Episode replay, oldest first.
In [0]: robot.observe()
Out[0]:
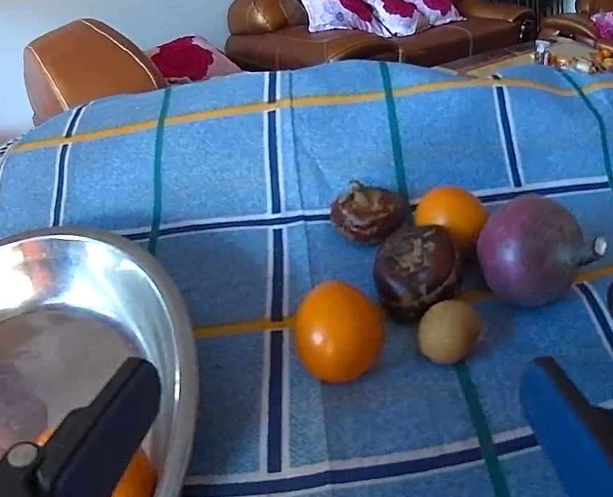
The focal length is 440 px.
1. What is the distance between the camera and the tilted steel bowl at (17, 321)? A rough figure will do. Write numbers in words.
two hundred fourteen millimetres
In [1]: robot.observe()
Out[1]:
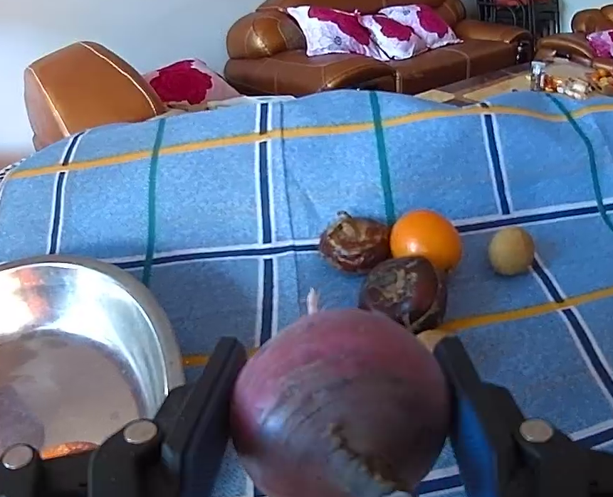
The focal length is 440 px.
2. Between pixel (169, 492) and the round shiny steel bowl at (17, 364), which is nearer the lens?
pixel (169, 492)
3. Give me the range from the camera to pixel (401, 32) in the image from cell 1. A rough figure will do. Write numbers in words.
two thousand three hundred twenty-nine millimetres
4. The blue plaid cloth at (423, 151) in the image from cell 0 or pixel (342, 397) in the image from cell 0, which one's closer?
pixel (342, 397) in the image from cell 0
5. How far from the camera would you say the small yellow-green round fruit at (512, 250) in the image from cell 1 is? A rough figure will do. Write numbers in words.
two hundred nineteen millimetres
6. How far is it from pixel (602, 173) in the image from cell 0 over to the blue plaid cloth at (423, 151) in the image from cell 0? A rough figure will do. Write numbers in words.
one hundred thirty-eight millimetres
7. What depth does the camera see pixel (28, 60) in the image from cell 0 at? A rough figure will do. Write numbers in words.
one thousand one hundred sixty-seven millimetres
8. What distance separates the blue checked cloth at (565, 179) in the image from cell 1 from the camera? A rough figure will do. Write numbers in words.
two hundred sixty-five millimetres
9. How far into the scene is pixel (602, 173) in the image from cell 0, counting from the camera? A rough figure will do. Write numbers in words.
two hundred fifty-five millimetres
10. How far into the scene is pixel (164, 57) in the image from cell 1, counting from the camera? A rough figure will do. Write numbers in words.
two thousand two hundred twenty-seven millimetres
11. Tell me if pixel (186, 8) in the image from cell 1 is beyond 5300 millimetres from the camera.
no
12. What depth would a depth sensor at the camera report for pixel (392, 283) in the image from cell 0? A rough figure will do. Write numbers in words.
one hundred ninety millimetres
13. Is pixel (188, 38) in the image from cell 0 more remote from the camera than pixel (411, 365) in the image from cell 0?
yes
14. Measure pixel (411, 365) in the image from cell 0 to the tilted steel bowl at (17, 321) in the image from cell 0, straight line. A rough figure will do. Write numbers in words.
two hundred nineteen millimetres
